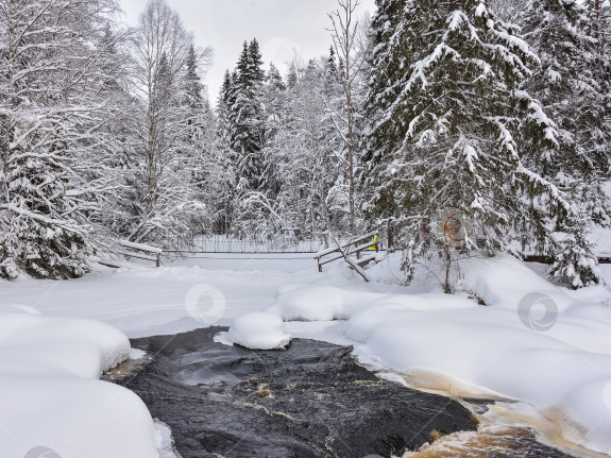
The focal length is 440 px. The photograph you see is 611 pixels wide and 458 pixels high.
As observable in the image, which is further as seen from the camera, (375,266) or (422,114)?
(375,266)

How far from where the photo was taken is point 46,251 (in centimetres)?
1339

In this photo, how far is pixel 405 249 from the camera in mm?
11487

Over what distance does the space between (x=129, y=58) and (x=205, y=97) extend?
1983cm

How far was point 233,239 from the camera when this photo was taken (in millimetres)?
31213

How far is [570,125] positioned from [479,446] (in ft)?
46.6

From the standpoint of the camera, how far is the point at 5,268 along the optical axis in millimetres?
12093

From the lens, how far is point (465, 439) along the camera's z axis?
5066mm

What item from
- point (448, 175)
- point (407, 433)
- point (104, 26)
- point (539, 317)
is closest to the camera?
point (407, 433)

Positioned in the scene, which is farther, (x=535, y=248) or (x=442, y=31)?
(x=535, y=248)

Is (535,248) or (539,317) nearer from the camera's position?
(539,317)

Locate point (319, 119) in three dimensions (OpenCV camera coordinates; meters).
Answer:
(0.82, -7.14, 29.00)

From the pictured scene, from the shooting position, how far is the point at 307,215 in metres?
32.2

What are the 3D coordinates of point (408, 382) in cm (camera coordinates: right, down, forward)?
(152, 230, 668)

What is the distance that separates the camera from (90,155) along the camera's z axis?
55.4 feet

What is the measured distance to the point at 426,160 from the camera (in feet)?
34.9

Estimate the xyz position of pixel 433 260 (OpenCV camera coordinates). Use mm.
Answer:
(3350, 857, 11997)

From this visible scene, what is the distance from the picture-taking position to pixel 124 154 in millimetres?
20889

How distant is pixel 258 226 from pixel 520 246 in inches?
712

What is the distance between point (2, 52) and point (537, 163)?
18.0 metres

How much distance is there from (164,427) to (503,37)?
11234mm

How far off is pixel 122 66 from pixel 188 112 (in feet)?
12.2

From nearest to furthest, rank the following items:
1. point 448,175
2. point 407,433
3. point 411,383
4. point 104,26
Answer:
point 407,433, point 411,383, point 448,175, point 104,26
